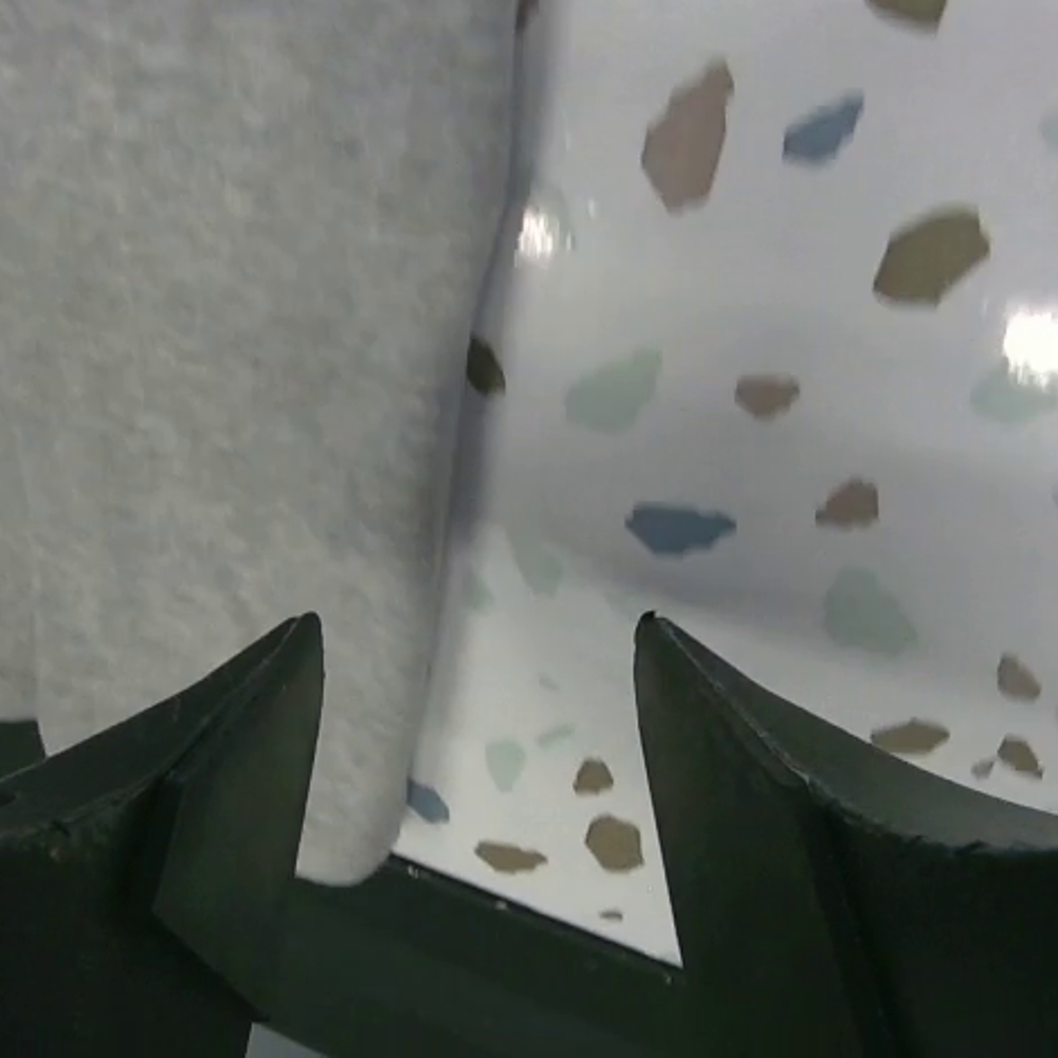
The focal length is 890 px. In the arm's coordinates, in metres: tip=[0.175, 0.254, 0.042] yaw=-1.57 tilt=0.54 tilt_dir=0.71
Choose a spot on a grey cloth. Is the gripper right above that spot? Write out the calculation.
Grey cloth: at (120, 254)
Going straight down, the gripper lands at: (539, 550)
Offset right in the image: about -0.089 m
Offset up in the image: about 0.052 m
Image right, in the arm's axes = (cos(yaw), sin(yaw)) = (cos(-1.57), sin(-1.57)) = (0.001, -1.000)
Image up, in the arm's axes = (-sin(yaw), cos(yaw)) = (1.000, 0.001)
Move = offset right * image right + offset up * image up = -0.089 * (0.001, -1.000) + 0.052 * (1.000, 0.001) = (0.052, 0.089) m
Goal = tip + move = (0.175, 0.254) + (0.052, 0.089) = (0.227, 0.343) m
Length of the move = sqrt(0.052^2 + 0.089^2) = 0.103 m
Lined up (within 0.02 m)? 0.103 >= 0.02, so no
